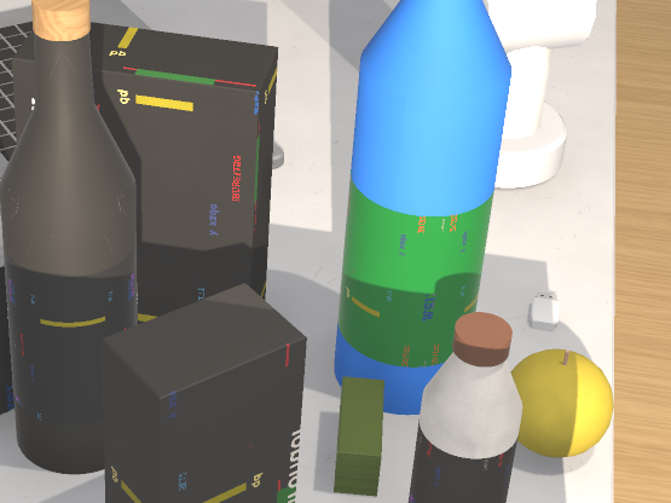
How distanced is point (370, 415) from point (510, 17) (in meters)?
0.354

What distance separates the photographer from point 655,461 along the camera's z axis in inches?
81.51

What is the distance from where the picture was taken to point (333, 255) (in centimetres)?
114.9

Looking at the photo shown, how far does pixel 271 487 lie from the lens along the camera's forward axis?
0.869 meters

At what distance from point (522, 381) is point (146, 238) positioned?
25.7cm

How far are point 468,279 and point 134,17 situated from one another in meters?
0.566

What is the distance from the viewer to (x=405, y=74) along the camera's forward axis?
878mm

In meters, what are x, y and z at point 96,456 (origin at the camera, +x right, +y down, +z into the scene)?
(-0.145, 0.124, 0.940)

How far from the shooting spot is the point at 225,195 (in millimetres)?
980

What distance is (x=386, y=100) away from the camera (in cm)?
88.9

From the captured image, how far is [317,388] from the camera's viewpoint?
1.026m

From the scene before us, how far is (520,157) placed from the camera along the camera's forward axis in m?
1.218

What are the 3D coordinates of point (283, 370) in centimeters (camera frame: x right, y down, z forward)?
(-2.7, 6.3, 82.3)

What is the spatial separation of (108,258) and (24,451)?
163 mm

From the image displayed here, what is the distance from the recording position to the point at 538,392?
954 millimetres

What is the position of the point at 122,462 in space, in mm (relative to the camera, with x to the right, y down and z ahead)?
(-115, 114, 837)

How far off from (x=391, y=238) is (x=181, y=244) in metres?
0.151
